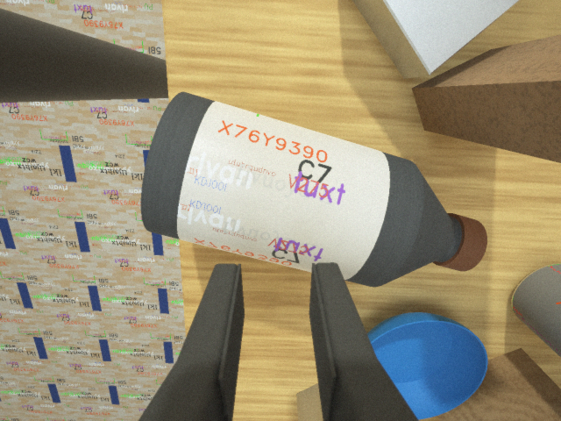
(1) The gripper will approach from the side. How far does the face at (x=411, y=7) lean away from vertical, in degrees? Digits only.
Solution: 90
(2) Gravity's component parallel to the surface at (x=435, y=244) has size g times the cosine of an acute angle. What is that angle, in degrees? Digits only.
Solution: 55
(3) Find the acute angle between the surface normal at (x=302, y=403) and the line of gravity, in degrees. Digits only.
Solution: 90
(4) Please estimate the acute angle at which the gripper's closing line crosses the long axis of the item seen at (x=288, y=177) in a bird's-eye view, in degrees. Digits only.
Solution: 16
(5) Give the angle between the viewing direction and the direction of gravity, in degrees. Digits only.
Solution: 21
